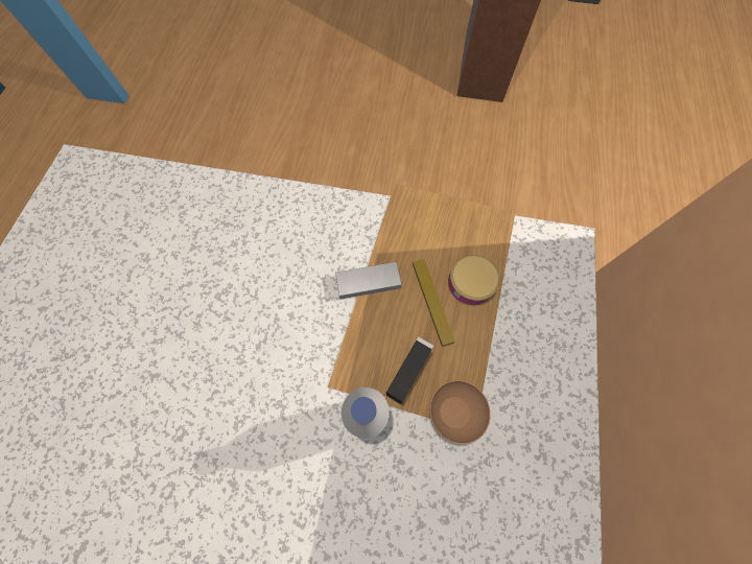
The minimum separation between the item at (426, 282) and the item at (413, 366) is 1 in.
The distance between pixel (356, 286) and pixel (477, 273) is 8 in.
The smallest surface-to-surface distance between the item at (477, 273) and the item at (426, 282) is 1 in.
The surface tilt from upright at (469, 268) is 90 degrees.
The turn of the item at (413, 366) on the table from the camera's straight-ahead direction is 33 degrees.
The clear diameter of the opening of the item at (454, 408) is 3 in.
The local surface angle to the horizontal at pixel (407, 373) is 0 degrees.
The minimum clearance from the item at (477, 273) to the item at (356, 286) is 3 in.
